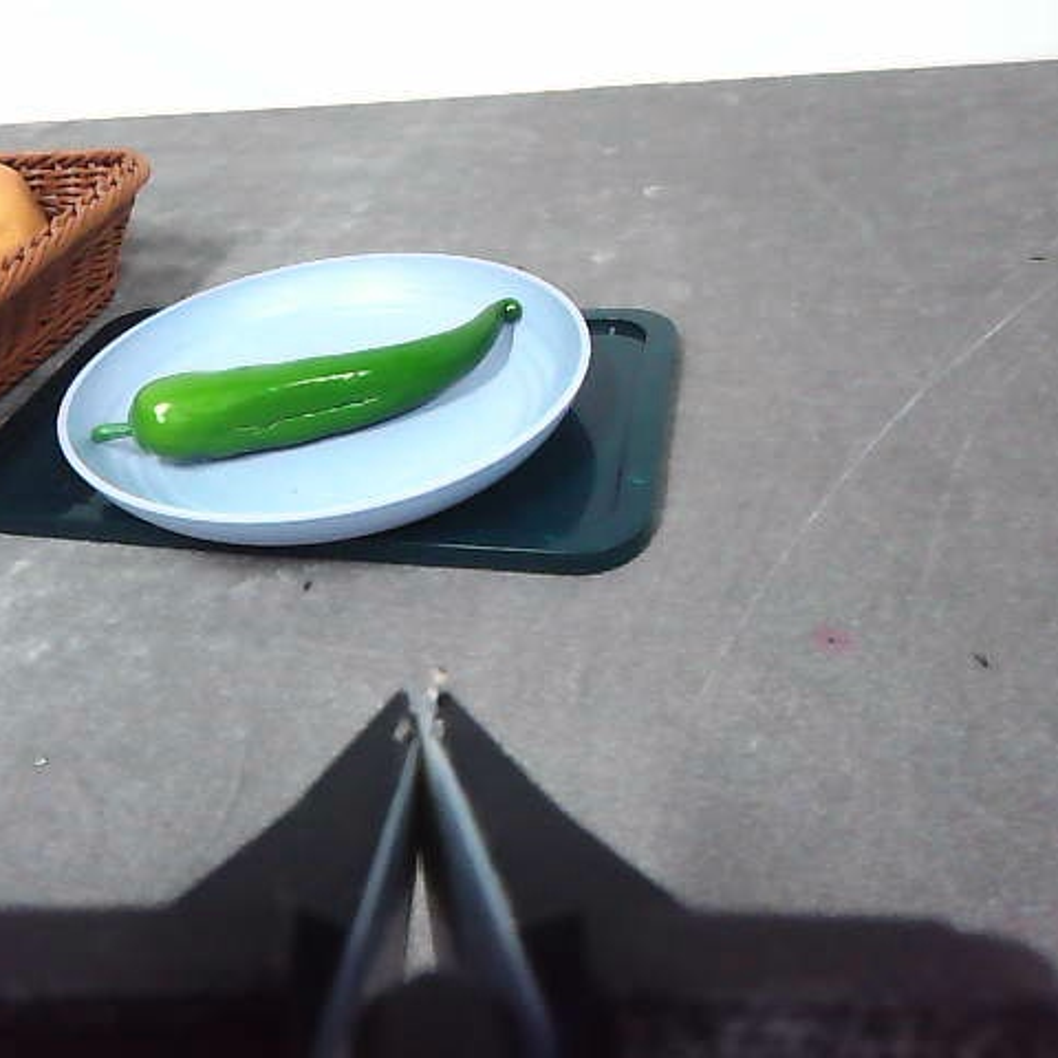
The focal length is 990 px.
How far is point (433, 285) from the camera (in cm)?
44.3
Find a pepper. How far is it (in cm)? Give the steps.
Pixel: (263, 406)
Endpoints: (99, 441), (485, 352)
Span in the image = sqrt((485 - 99)**2 + (441 - 352)**2) = 396 px
Real span ~ 15.0 cm
Distance = focal length * real span / span in the image = 990 * 15.0 / 396 = 37.5 cm
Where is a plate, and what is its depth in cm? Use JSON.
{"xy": [386, 472], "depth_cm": 35.5}
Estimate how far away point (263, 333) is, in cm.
43.7
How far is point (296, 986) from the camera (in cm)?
5.8
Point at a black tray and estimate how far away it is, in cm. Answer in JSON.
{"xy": [576, 508], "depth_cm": 33.0}
